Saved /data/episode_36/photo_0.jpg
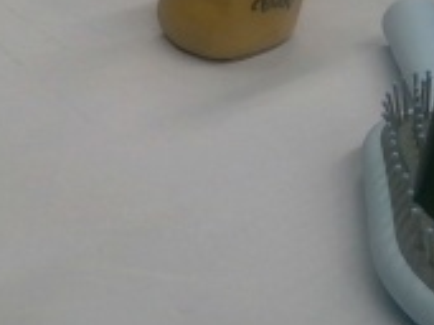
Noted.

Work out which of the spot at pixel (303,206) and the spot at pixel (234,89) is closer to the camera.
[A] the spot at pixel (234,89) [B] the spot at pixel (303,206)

B

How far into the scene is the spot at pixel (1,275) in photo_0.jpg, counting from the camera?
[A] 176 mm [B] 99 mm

A

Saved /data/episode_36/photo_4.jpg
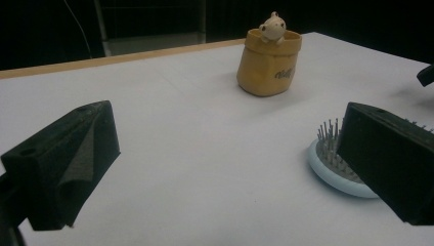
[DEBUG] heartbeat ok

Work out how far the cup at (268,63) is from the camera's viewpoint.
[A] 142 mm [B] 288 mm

B

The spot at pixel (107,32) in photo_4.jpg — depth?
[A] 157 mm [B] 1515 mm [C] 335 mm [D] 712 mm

B

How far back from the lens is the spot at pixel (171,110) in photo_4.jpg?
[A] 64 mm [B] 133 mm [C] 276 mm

C

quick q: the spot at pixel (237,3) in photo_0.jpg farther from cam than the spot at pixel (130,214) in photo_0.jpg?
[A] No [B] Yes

B

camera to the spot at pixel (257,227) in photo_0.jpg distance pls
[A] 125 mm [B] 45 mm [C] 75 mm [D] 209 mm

D

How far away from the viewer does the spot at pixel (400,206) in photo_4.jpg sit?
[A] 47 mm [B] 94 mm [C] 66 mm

C

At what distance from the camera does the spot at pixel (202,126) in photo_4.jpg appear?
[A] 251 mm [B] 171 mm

A

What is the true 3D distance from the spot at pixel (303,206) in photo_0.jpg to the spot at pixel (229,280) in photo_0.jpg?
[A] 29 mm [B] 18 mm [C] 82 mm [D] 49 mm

D

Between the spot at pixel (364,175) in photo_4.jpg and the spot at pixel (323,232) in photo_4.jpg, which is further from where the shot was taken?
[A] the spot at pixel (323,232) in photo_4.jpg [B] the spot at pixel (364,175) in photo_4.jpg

A

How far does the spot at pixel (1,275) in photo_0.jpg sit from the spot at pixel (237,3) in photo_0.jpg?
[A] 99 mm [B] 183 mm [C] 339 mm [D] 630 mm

B

